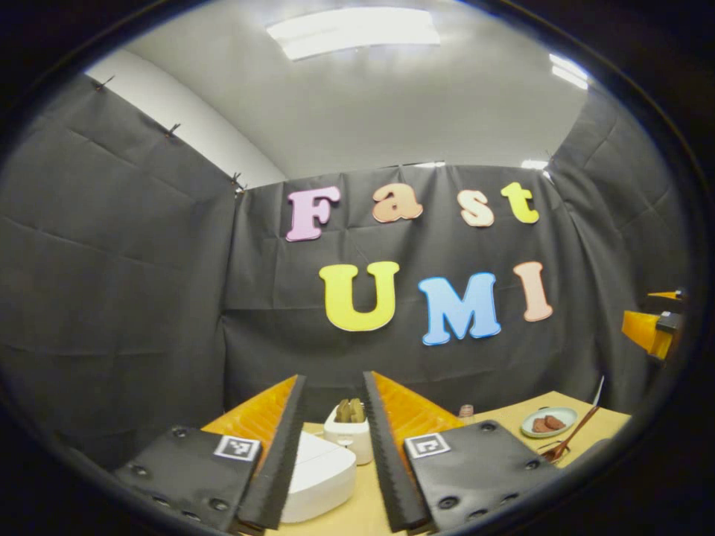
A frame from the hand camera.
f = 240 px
The extra depth of the spot at (205, 117) over the spot at (269, 365) is 78.0 centimeters.
Along the camera's viewing axis, the spot at (374, 126) is 231.2 centimeters out.
The spot at (488, 280) has a depth from the camera of 98.6 centimeters.
